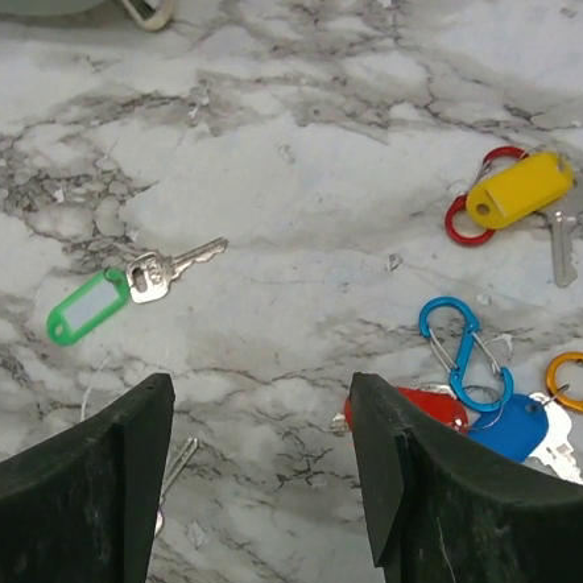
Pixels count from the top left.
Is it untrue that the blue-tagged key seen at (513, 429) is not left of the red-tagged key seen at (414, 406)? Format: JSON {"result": "no"}
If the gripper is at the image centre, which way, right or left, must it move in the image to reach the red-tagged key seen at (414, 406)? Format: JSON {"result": "right"}
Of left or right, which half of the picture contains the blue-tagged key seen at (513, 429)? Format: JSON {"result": "right"}
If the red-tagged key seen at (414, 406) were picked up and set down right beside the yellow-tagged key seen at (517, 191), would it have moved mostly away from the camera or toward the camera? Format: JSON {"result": "away from the camera"}
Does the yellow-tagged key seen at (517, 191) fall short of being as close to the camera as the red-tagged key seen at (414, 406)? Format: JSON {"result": "yes"}
